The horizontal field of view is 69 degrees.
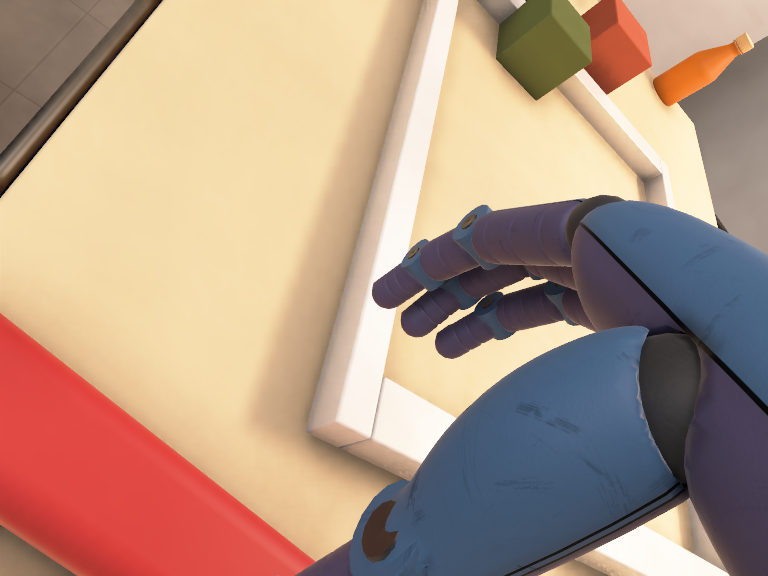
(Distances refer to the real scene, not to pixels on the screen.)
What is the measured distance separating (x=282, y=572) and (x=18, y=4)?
59.25 inches

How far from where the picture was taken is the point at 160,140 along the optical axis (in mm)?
322

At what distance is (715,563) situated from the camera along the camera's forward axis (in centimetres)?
54.2

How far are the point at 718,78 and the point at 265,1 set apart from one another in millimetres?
2779

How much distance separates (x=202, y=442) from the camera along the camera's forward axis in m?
0.28

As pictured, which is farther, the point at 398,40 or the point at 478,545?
the point at 398,40

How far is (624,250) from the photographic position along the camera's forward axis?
4.09 inches

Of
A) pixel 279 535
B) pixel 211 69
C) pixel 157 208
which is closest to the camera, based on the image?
pixel 279 535

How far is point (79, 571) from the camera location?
0.677 feet

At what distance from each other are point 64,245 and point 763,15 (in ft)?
8.30

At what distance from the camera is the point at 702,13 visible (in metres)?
2.06

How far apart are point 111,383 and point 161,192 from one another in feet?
0.36

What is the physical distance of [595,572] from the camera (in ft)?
1.46

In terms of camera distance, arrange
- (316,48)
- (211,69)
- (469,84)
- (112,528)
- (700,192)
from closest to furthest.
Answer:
(112,528) → (211,69) → (316,48) → (469,84) → (700,192)

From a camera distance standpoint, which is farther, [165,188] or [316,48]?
[316,48]

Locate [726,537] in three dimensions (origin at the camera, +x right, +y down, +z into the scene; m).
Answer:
(0.041, 0.030, 0.067)

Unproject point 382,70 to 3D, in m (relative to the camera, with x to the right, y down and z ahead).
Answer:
(-0.001, -0.195, 0.501)

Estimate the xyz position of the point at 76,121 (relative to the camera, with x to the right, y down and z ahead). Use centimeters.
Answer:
(-16.1, -8.7, 29.3)

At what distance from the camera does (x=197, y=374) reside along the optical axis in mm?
287

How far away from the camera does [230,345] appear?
30.5 centimetres

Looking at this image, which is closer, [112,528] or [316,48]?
[112,528]

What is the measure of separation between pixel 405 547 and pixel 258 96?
0.35 m

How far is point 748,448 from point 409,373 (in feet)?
1.07
